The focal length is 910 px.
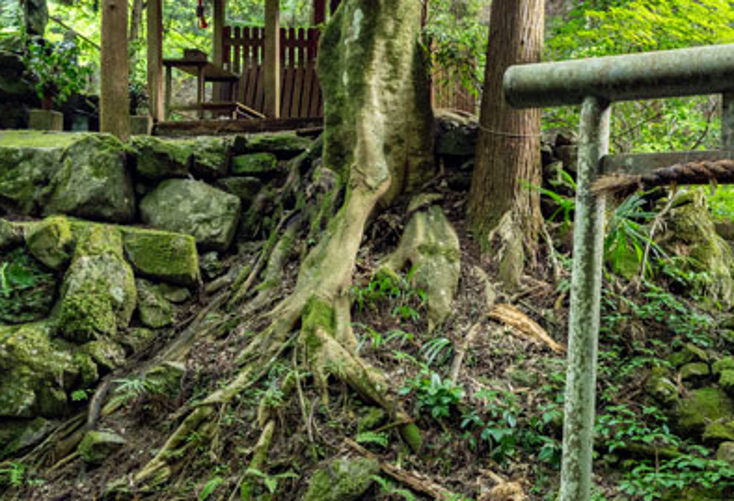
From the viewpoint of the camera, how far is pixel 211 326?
7253 mm

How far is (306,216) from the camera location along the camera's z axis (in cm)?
791

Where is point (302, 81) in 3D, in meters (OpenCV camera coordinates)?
(-0.82, -2.20, 12.05)

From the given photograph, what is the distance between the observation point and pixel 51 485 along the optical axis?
20.6 ft

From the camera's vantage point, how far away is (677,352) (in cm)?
662

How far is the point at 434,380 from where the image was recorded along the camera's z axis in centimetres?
611

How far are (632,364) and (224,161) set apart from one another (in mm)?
4364

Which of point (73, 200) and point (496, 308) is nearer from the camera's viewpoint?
point (496, 308)

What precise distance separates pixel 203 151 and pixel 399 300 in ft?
9.28

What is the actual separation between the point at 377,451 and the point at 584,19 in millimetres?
5325

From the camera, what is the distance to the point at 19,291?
7.59 m

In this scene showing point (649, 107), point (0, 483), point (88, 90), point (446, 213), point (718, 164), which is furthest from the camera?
point (88, 90)

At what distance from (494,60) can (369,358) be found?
2.89m

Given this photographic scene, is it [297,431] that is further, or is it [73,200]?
[73,200]

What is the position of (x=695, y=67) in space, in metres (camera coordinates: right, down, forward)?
(1.30, -0.73, 3.53)

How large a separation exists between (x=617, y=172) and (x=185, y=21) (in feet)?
60.9

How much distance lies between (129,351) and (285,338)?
152 centimetres

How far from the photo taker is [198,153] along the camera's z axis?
28.7 feet

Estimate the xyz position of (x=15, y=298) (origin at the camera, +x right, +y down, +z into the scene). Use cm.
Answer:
(-281, 40, 755)

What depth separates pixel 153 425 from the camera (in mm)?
6509

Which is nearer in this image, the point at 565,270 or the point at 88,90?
the point at 565,270

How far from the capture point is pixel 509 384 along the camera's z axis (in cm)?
624

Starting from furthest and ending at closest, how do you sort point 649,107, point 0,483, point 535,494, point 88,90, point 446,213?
point 88,90 > point 649,107 > point 446,213 > point 0,483 > point 535,494
